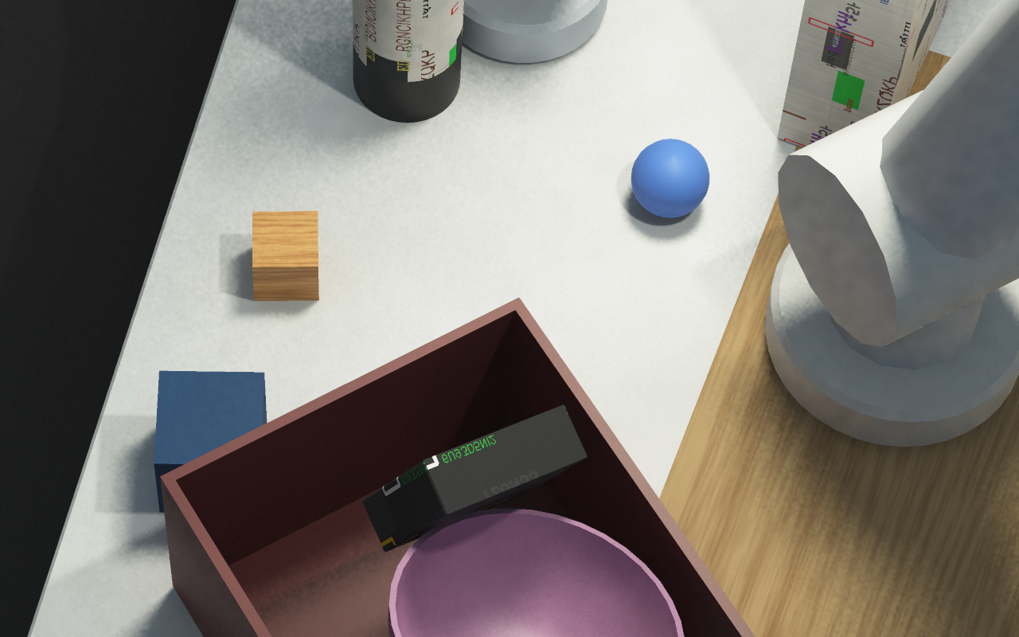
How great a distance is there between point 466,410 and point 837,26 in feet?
0.920

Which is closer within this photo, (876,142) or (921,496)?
(876,142)

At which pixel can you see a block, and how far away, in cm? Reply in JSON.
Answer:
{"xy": [285, 255], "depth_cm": 169.4}

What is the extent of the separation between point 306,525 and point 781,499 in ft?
0.811

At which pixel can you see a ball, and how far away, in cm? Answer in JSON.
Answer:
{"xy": [670, 177], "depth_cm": 172.3}

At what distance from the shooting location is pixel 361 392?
1.561 m

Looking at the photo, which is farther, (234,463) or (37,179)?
(37,179)

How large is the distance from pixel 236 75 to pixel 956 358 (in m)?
0.432

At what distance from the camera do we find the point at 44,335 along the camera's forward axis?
2.122 metres

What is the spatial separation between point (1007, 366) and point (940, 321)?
0.209 feet

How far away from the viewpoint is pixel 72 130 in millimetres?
2077

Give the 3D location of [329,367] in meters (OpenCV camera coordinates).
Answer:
(-0.095, 0.026, 1.700)

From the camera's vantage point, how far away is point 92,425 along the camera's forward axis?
234.5 cm

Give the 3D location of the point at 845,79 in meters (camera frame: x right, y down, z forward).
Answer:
(0.179, -0.128, 1.714)

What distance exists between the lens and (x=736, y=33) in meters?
1.821

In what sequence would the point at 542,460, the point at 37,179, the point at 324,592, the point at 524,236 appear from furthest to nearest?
the point at 37,179 → the point at 524,236 → the point at 324,592 → the point at 542,460

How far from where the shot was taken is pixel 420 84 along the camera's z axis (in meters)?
1.750

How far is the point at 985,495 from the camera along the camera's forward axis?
5.499 feet

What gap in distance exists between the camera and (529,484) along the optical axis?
152.4cm
